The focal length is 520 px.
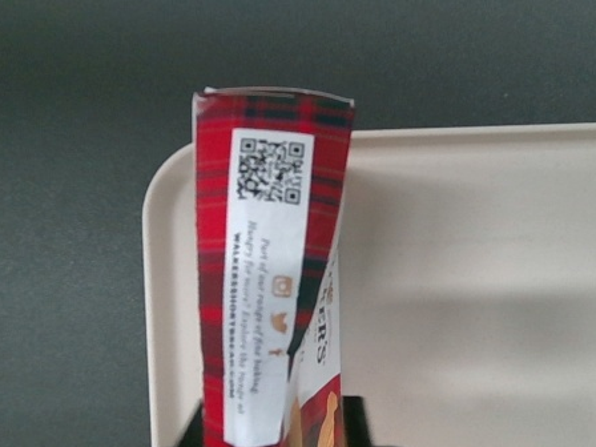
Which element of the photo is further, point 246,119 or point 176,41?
point 176,41

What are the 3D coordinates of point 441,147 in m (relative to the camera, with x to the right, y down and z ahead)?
(0.063, -0.034, 0.228)

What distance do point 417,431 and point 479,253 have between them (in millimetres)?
83

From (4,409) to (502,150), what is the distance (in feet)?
0.805

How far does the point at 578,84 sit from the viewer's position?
0.756 ft

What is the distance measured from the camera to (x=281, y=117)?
10.9 centimetres

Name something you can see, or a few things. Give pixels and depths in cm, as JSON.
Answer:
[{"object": "red cookie box", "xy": [272, 285], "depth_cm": 10.8}]

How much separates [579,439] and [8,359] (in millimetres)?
252

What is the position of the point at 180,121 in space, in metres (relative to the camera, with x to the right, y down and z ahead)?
(-0.052, -0.045, 0.231)

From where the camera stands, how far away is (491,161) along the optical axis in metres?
0.227

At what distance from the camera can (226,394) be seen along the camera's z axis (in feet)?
0.359

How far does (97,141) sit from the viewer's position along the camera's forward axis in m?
0.231

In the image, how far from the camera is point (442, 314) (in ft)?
0.732

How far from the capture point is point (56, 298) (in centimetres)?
22.6

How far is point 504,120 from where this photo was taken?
0.230 meters

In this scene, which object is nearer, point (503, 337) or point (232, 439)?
point (232, 439)

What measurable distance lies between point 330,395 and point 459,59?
157 mm
